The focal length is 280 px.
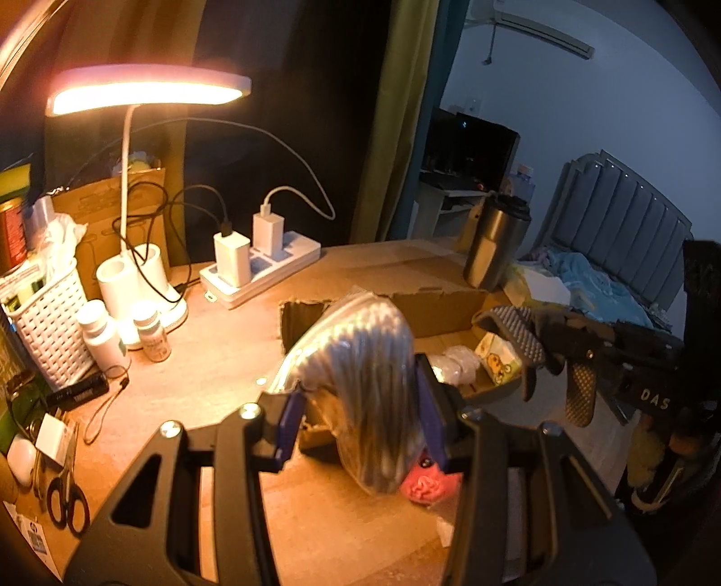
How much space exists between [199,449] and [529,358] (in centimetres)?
15.7

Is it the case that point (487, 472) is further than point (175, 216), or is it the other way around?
point (175, 216)

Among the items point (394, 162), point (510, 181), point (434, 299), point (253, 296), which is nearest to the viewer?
point (434, 299)

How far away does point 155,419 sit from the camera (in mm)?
182

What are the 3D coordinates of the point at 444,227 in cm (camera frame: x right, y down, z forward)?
(47.5, -35.0, 144.8)

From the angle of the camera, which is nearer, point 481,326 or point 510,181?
point 481,326

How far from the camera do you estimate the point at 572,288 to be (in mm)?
1135

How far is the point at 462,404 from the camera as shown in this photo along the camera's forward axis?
0.274 feet

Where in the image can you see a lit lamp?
(144, 89)

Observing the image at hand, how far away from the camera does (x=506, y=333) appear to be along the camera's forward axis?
0.150 metres

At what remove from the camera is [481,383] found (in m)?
0.289

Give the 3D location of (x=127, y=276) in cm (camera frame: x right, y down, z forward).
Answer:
(-25.9, -1.6, 22.8)

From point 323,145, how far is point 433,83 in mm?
513

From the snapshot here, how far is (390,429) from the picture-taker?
0.105 meters

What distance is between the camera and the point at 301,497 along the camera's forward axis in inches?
6.68

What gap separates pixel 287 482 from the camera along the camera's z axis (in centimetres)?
17.8

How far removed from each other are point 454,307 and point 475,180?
161.4 centimetres

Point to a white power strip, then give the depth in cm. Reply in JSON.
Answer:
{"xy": [261, 274], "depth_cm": 35.0}

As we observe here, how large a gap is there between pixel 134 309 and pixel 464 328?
0.397m
